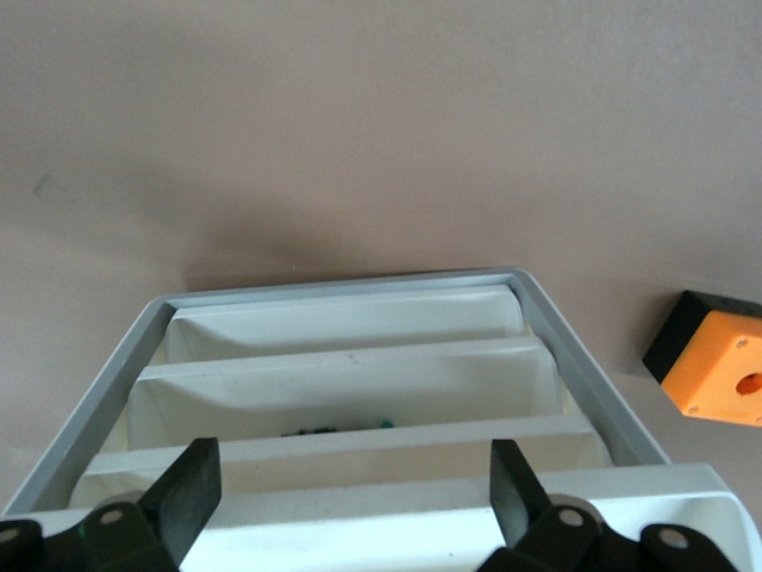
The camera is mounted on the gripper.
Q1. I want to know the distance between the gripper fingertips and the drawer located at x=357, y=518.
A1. 1.7 centimeters.

